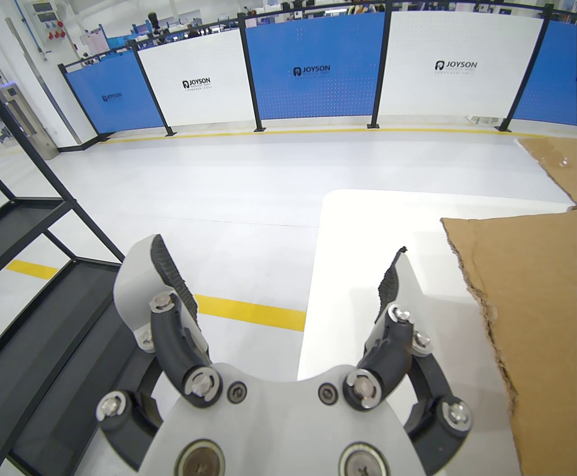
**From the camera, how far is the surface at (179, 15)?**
Around 3.59 meters.

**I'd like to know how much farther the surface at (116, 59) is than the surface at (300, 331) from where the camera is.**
Around 1.56 meters.

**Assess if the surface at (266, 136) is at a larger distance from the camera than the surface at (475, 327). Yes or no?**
Yes.

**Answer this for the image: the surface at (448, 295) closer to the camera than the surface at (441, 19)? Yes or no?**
Yes.

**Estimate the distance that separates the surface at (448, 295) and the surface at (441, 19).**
Around 2.80 meters.

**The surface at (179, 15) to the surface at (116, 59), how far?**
Around 2.07 meters.

